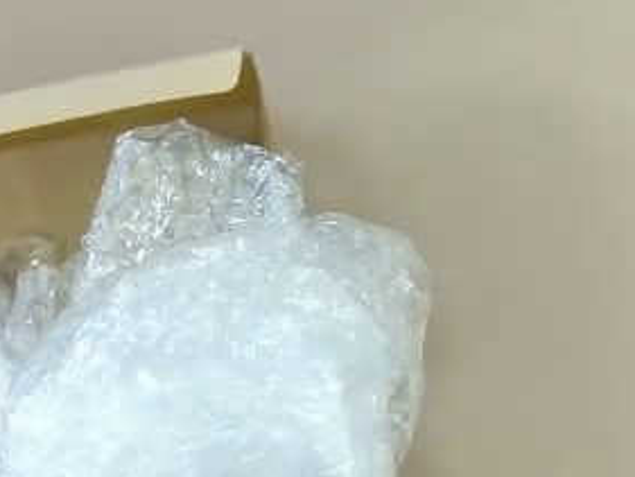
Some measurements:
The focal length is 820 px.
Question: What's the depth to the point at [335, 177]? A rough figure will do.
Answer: 14 inches, roughly.

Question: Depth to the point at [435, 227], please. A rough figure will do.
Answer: That's 14 inches.

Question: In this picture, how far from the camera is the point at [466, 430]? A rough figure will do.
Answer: 13 inches, roughly.

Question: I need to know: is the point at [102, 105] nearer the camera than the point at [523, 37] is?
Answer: Yes.

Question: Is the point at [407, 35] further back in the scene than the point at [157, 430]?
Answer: Yes.

